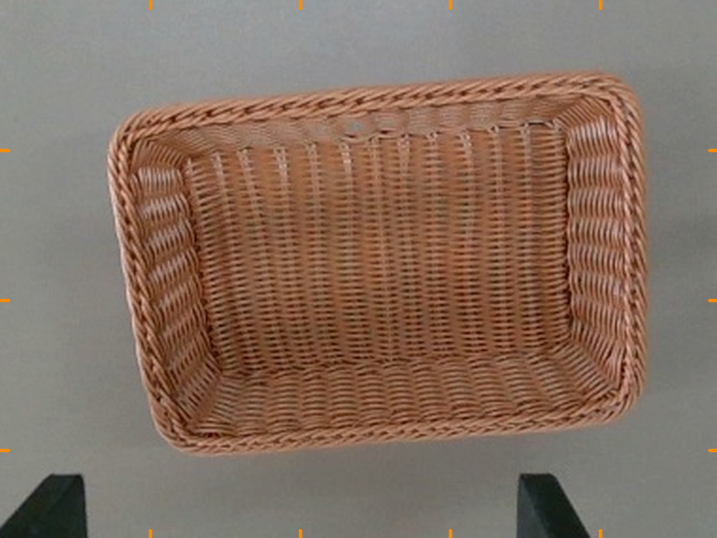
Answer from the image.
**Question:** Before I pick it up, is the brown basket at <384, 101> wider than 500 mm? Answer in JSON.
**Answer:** {"value": false}

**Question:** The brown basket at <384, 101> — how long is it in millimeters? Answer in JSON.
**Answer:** {"value_mm": 340}

